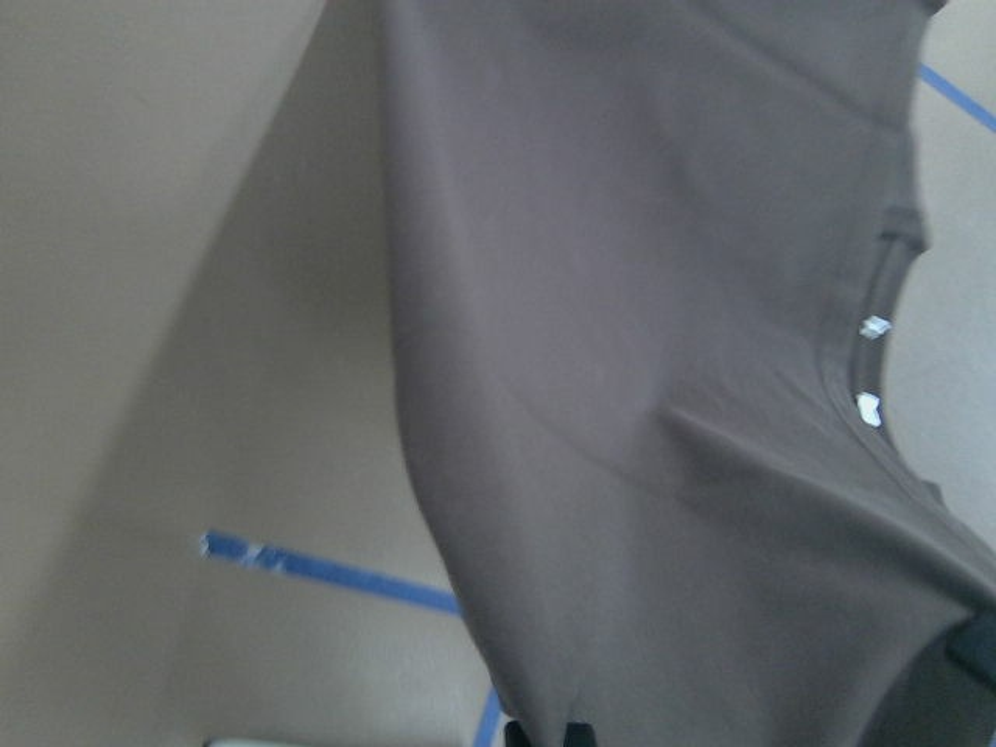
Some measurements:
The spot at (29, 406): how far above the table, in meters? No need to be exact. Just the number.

0.00

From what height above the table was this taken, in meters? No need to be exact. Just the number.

0.37

